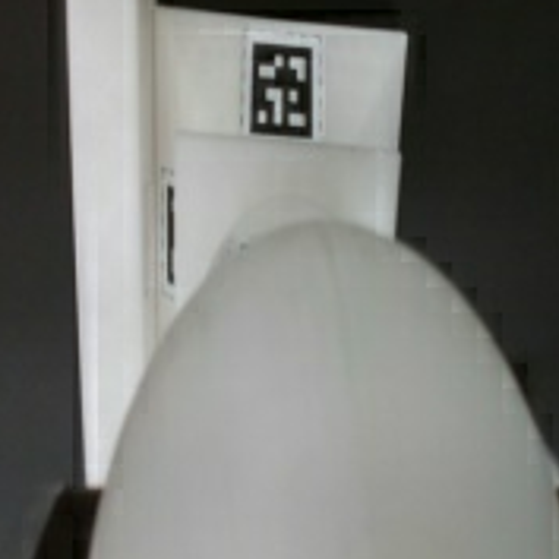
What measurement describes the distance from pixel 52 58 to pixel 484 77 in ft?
0.509

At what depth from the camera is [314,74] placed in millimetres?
165

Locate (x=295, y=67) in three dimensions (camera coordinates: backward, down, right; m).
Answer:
(-0.165, -0.040, 0.005)

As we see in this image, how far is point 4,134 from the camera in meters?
0.178

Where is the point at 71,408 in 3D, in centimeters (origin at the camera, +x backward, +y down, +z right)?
(-19.7, 2.8, -8.2)

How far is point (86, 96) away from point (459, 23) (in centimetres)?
12.7

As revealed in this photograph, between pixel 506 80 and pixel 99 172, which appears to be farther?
pixel 506 80

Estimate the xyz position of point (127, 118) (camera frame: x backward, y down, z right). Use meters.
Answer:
(-0.149, -0.027, -0.045)

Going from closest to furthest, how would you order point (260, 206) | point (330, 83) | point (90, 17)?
point (260, 206) → point (90, 17) → point (330, 83)

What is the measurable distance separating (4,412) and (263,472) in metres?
0.174

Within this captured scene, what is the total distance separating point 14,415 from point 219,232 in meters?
0.121

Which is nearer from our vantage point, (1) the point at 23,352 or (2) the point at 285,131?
(2) the point at 285,131

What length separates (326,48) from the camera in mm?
167

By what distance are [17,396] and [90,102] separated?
0.086 metres

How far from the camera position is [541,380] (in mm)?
204

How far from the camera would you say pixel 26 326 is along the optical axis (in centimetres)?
19.0

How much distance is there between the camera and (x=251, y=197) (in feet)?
0.397

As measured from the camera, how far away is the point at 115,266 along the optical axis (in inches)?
6.20

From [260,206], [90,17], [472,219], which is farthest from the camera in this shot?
[472,219]

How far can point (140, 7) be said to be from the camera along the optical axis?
0.483ft

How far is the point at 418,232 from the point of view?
0.626ft

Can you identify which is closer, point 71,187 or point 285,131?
point 285,131
